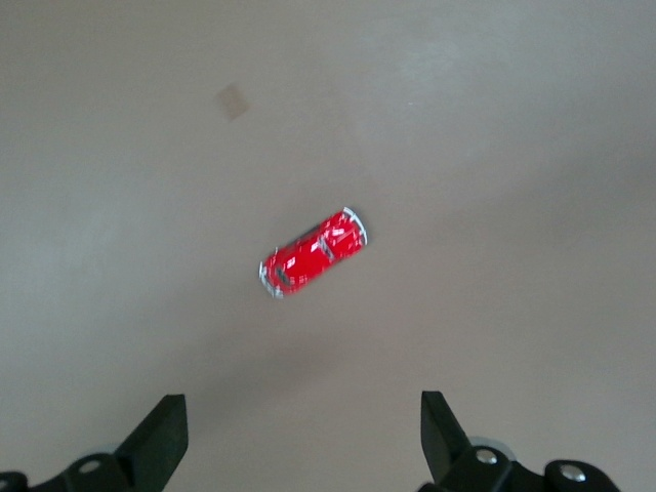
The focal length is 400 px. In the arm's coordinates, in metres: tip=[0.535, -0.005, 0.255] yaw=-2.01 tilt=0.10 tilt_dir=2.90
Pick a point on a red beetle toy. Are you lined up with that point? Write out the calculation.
Red beetle toy: pixel (314, 253)
Going straight down, the gripper lands at: (316, 266)
Offset right in the image ~ -0.001 m
Offset up in the image ~ 0.014 m
Image right, in the arm's axes = (cos(yaw), sin(yaw)) = (cos(-2.01), sin(-2.01)) = (-0.425, -0.905)
Image up, in the arm's axes = (-sin(yaw), cos(yaw)) = (0.905, -0.425)
Move = offset right * image right + offset up * image up = -0.001 * (-0.425, -0.905) + 0.014 * (0.905, -0.425) = (0.013, -0.005) m
Target = tip + move = (0.535, -0.005) + (0.013, -0.005) = (0.548, -0.010) m
Length of the move = sqrt(0.013**2 + (-0.005)**2) = 0.014 m
Lined up (within 0.02 m)? 0.014 < 0.02, so yes
